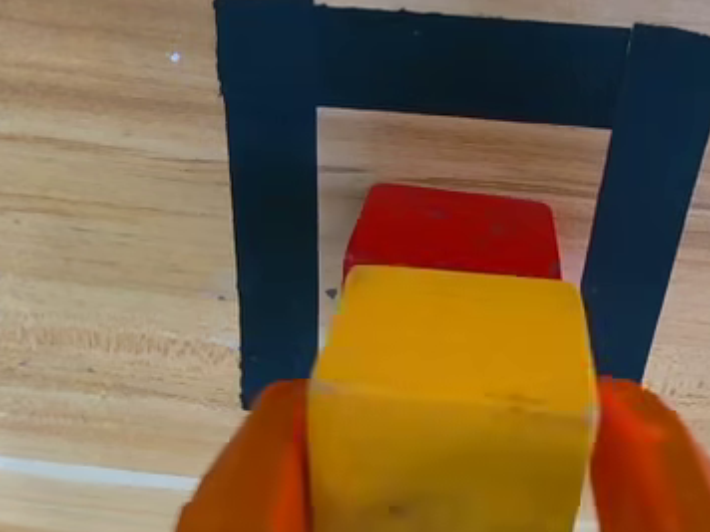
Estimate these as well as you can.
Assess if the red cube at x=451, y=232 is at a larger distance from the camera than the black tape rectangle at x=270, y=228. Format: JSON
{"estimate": false}
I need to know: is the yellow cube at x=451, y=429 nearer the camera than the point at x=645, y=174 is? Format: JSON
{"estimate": true}
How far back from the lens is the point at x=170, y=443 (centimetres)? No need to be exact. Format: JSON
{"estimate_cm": 22}
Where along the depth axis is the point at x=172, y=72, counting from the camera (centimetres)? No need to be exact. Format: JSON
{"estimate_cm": 17}
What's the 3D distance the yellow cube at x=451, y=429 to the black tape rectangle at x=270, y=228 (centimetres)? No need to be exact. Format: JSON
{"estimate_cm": 9}
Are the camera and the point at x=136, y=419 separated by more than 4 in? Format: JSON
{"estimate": true}
